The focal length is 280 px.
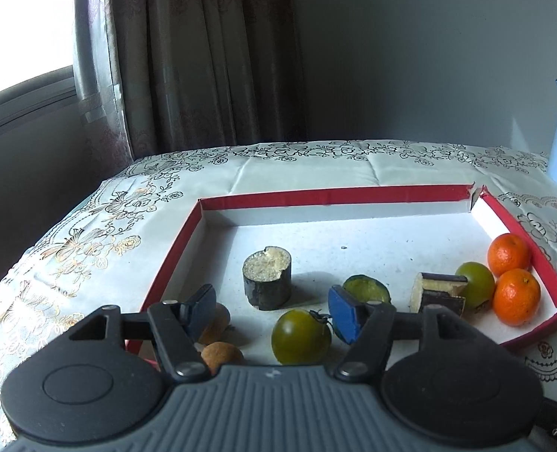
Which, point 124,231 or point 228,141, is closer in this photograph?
point 124,231

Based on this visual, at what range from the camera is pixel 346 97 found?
1.073 meters

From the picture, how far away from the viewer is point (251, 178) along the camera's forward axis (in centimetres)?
39.6

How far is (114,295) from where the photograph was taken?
21.6 centimetres

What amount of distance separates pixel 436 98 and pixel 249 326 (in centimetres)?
111.7

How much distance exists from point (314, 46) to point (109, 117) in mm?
903

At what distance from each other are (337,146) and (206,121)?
0.422m

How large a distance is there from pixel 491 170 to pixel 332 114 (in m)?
0.869

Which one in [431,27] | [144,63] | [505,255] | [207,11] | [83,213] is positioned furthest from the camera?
[431,27]

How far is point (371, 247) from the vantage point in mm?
242

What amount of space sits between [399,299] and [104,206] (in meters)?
0.420

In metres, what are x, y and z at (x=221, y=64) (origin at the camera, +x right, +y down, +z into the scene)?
(-0.166, -0.477, 0.713)

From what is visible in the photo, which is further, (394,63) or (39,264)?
(394,63)

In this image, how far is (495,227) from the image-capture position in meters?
0.229

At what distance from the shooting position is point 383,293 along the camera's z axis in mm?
161

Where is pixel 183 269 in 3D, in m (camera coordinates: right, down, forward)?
(-0.081, 0.037, 0.225)

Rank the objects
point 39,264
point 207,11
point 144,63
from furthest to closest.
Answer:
point 207,11 → point 144,63 → point 39,264

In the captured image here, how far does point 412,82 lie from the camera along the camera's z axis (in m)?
0.908

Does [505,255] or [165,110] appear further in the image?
[165,110]

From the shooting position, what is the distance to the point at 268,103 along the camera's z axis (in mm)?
1029

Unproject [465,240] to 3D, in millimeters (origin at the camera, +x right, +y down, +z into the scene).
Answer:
(189, 15, 235)

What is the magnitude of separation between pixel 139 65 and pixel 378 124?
36.73 inches

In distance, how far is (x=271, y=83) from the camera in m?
1.005
